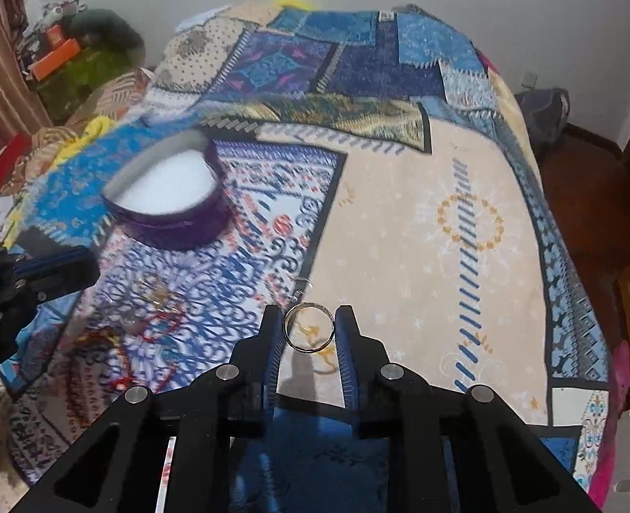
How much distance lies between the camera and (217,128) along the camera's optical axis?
266 mm

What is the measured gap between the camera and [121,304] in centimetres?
16.7

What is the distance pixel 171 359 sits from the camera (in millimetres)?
144

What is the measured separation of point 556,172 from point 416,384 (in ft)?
4.998

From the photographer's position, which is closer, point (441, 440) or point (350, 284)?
point (441, 440)

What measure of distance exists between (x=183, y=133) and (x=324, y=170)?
12.4 centimetres

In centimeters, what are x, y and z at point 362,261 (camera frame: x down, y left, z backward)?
(0.3, -3.0, -18.6)

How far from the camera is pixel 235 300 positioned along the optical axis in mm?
171

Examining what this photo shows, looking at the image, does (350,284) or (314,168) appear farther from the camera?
(314,168)

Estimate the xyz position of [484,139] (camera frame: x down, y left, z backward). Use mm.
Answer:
(-128, -192, -277)

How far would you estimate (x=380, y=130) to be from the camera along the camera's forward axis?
0.868 ft

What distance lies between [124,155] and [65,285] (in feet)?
0.759

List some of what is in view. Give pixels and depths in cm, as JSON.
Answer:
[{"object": "bedspread", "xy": [410, 222], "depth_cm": 20.2}]

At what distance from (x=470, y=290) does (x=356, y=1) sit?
1.388 metres

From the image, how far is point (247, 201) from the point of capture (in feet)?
0.706

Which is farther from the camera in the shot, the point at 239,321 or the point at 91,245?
the point at 91,245

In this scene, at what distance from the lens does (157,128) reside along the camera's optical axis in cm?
35.4

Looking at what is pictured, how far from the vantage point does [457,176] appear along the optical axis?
9.02 inches
